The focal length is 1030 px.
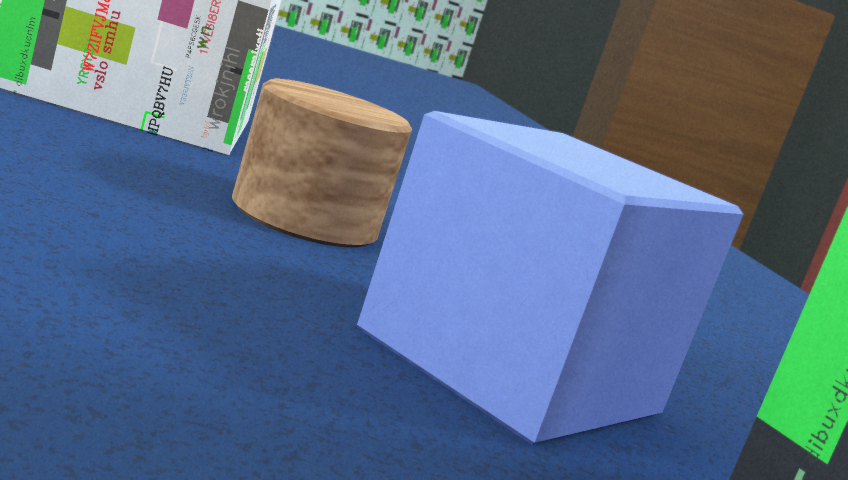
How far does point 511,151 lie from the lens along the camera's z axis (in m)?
0.195

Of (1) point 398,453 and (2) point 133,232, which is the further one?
(2) point 133,232

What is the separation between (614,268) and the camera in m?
0.185

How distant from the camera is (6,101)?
0.314 meters

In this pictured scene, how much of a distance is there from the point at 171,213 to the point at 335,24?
13.751 ft

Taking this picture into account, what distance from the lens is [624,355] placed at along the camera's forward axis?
202 millimetres

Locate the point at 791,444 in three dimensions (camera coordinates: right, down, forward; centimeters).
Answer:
(5.8, 3.2, 16.2)

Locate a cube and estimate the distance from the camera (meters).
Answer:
(544, 275), 0.189 meters

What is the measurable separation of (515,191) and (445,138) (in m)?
0.020

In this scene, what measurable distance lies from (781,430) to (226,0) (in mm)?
224

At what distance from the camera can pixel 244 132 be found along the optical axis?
0.382m

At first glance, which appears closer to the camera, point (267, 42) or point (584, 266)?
point (584, 266)

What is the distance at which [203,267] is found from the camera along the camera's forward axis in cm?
22.8

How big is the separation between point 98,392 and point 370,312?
71 mm

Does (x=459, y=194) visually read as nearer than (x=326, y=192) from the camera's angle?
Yes

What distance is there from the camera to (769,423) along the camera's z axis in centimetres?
16.6

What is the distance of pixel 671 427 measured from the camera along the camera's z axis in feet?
0.736

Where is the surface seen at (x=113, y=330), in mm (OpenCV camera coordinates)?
(-55, 16, 182)
